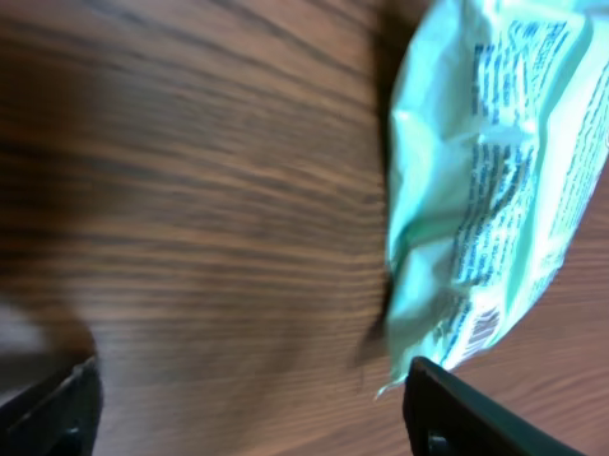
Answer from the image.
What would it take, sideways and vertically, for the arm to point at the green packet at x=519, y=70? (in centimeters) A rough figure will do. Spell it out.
six centimetres right and six centimetres up

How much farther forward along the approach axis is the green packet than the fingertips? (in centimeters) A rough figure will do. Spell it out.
three centimetres

